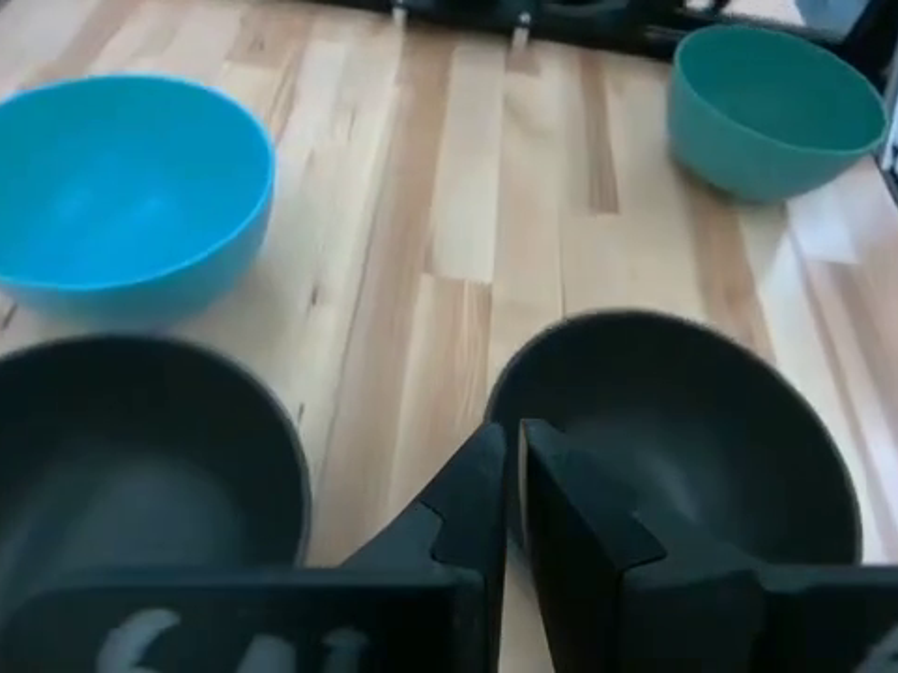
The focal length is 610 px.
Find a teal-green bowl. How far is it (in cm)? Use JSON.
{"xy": [777, 118], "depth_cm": 47.7}
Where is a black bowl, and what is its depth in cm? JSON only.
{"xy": [698, 427], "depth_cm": 29.2}
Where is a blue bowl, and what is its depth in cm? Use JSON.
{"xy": [100, 186], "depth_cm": 33.4}
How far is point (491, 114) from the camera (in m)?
0.471
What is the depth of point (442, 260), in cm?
37.7
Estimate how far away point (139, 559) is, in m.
0.245
